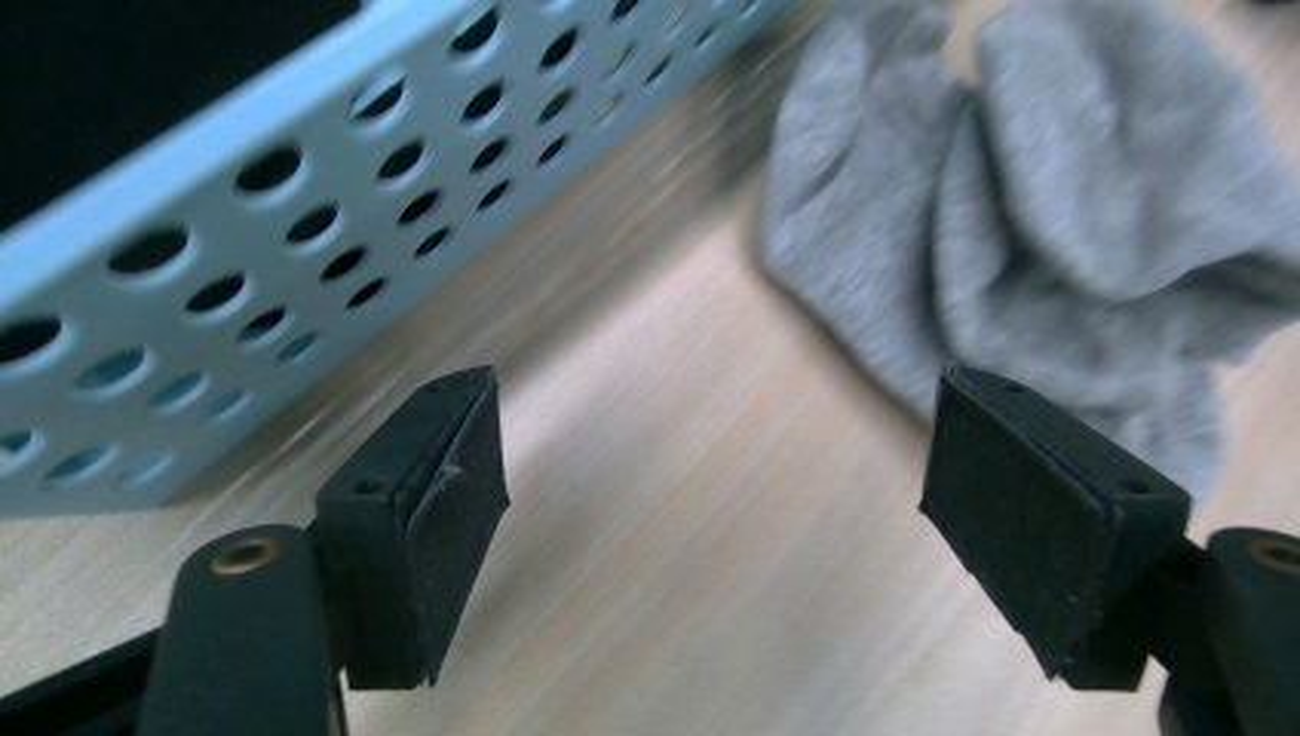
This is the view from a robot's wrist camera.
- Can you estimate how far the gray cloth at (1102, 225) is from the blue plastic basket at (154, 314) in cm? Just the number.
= 16.1
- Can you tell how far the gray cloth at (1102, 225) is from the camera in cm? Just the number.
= 13.4
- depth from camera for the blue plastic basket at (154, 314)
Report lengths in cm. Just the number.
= 7.6
